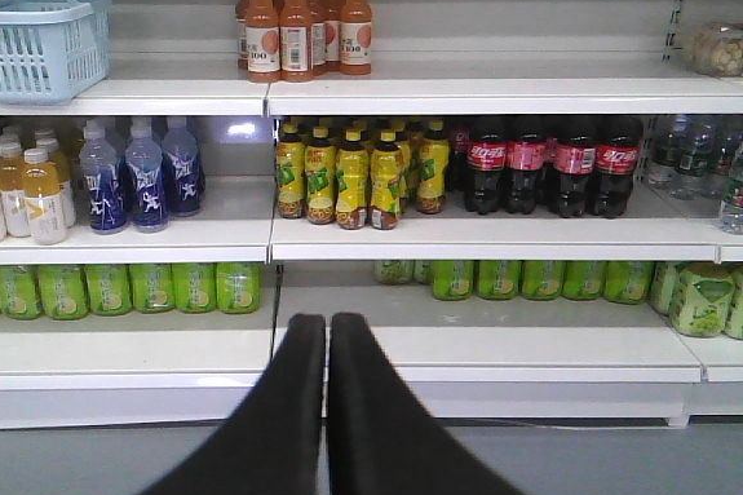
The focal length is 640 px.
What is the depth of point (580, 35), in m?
1.455
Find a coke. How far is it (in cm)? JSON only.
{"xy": [573, 160], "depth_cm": 132.4}
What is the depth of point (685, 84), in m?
1.235
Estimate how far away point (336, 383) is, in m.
0.096
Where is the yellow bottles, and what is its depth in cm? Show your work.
Pixel: (355, 176)
Opposite edges: (350, 229), (353, 128)
Apparent span = sqrt((353 - 350)**2 + (229 - 128)**2) = 101 px
Real span ~ 20.9 cm
Depth = focal length * real span / apparent span = 640 * 20.9 / 101 = 132.4 cm
